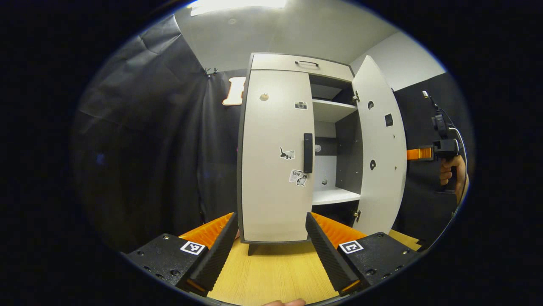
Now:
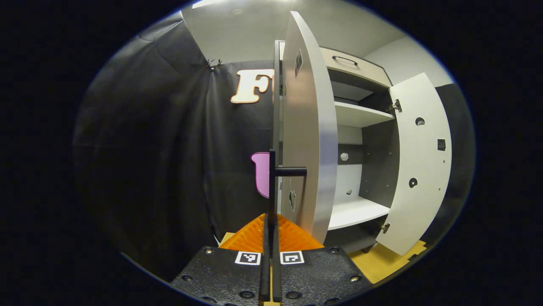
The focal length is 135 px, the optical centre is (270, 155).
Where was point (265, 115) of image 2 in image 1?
hidden
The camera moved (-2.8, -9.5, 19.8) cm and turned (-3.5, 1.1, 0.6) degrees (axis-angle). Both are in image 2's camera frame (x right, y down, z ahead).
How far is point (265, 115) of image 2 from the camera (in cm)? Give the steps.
Same point in image 1: hidden, so can't triangulate
Depth by eye: about 56.6 cm
